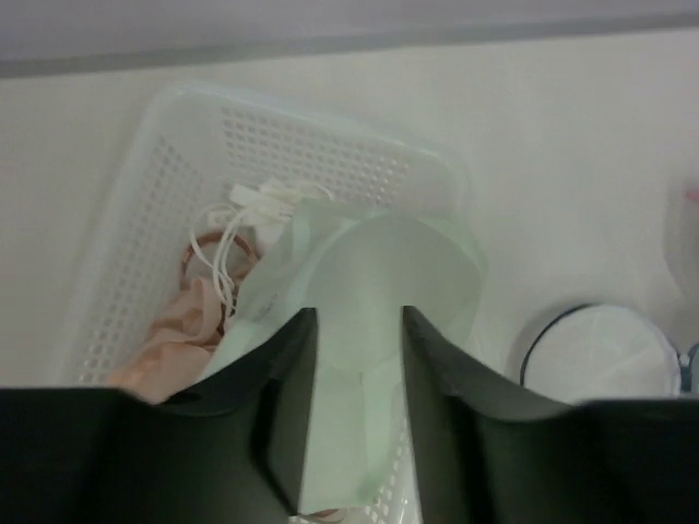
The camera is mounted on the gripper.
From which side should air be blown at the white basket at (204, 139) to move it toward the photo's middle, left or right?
left

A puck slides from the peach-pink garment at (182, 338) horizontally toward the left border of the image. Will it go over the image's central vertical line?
no

